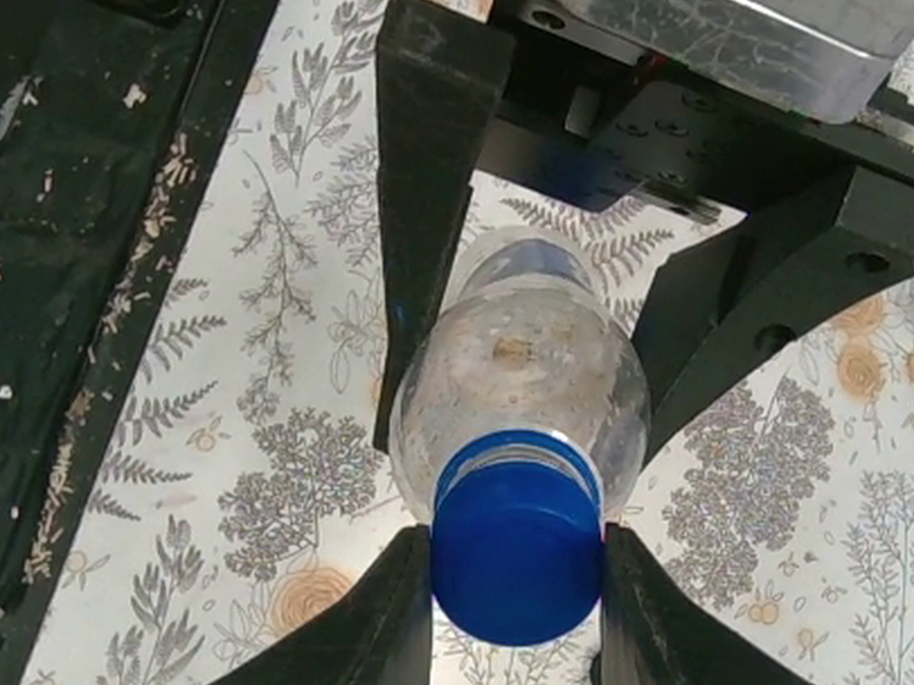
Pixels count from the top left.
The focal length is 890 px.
Operator: Would the bottle at [521, 406] remain out ahead of the end effector after it moves 5 centimeters forward?
Robot: nope
Operator: camera to the blue cap at [516, 546] distance pls
Tell me briefly.
Robot: Depth: 14.3 centimeters.
